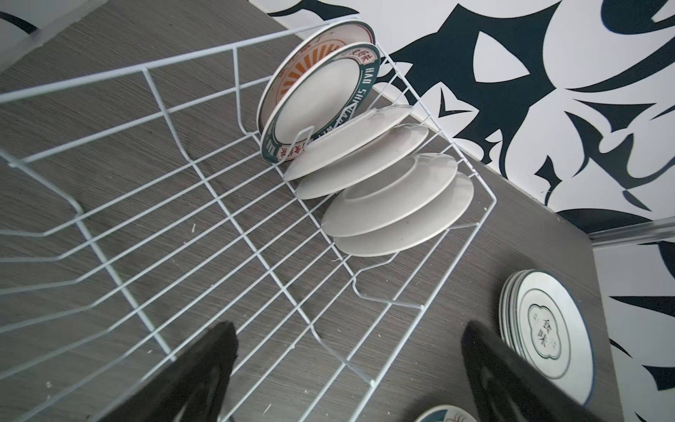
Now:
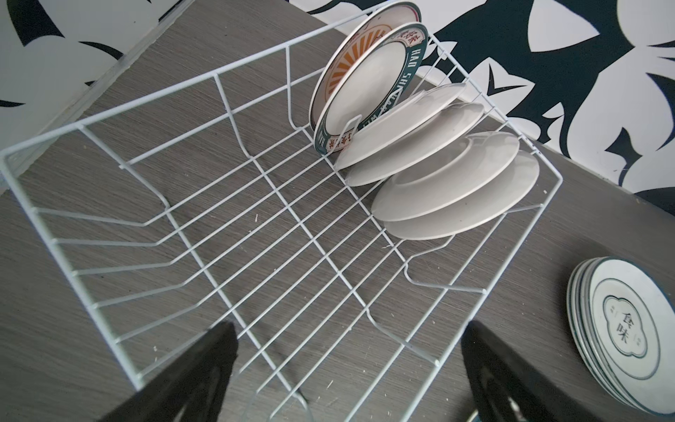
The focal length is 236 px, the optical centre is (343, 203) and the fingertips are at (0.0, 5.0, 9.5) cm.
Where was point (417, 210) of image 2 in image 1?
[363, 227]
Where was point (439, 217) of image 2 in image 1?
[383, 235]
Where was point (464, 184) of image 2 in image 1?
[409, 202]
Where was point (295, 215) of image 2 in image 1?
[237, 226]
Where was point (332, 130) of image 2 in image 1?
[283, 139]
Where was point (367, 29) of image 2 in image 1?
[320, 42]
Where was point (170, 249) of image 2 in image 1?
[79, 263]
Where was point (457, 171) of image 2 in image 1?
[404, 189]
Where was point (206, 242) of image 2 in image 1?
[128, 254]
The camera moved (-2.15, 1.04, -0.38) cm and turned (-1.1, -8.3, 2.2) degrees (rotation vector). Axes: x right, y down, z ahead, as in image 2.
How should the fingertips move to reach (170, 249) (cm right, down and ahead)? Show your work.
In image 1: (79, 263)
Lens distortion: small
Without the rotation = (79, 263) rotated by (1.1, 8.3, -2.2) degrees = (149, 259)
Parallax in x = 149 - 170 = -21 px
Pixels from centre = 149 - 343 = -194 px
Depth = (focal length * move right - pixels from centre * move ahead) / parallax = (236 * (-2.15) - (-194) * (-0.38)) / (-21) = (-507.4 - 73.72) / (-21) = -581.12 / (-21) = 27.7 cm
Right of the camera: about -20.5 cm
Down from the camera: about 5.1 cm
From the fingertips = (right, down, depth) - fingertips = (-20.5, 5.1, 27.7) - (0.0, 5.0, 9.5) = (-20.5, 0.1, 18.2) cm
If I closed now, would that point be between the fingertips? no
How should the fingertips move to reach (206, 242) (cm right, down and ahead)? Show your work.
In image 1: (128, 254)
Lens distortion: small
Without the rotation = (128, 254) rotated by (1.1, 8.3, -2.2) degrees = (186, 251)
Parallax in x = 186 - 206 = -20 px
Pixels from centre = 186 - 343 = -157 px
Depth = (focal length * move right - pixels from centre * move ahead) / parallax = (236 * (-2.15) - (-157) * (-0.38)) / (-20) = (-507.4 - 59.66) / (-20) = -567.06 / (-20) = 28.4 cm
Right of the camera: about -16.6 cm
Down from the camera: about 4.4 cm
From the fingertips = (right, down, depth) - fingertips = (-16.6, 4.4, 28.4) - (0.0, 5.0, 9.5) = (-16.6, -0.6, 18.9) cm
If I closed now, would that point be between the fingertips? no
